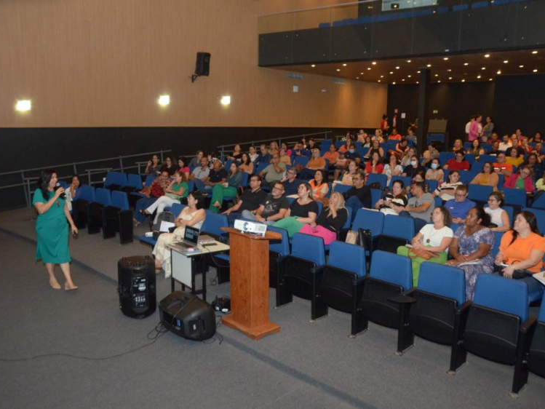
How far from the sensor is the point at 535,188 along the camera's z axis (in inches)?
320

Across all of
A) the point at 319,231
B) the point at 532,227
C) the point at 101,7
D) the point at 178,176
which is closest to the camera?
the point at 532,227

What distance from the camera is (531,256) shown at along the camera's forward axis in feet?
14.7

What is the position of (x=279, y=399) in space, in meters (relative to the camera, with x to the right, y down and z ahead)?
(0.05, 1.42, 3.47)

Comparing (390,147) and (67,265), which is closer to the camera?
(67,265)

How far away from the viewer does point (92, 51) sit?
37.5 ft

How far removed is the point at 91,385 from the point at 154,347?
27.7 inches

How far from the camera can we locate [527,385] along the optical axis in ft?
11.8

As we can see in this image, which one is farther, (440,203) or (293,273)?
(440,203)

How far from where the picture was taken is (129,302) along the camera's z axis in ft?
16.0

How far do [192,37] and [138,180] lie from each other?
579 cm

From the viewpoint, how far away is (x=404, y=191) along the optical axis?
704cm

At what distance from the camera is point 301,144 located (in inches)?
572

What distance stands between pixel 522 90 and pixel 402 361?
620 inches

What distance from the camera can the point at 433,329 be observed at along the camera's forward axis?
3.88 m

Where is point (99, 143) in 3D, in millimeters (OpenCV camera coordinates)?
(-4313, -1531, 11927)

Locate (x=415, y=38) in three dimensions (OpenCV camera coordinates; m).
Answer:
(3.66, -4.24, 12.14)

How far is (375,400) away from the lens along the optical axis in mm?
3368

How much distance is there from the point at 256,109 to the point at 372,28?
4.66 meters

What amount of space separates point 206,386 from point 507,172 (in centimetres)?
749

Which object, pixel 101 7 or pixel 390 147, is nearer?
pixel 101 7

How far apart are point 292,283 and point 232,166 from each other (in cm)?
478

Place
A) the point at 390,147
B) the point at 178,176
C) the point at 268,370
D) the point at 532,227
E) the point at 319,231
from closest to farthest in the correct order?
the point at 268,370, the point at 532,227, the point at 319,231, the point at 178,176, the point at 390,147
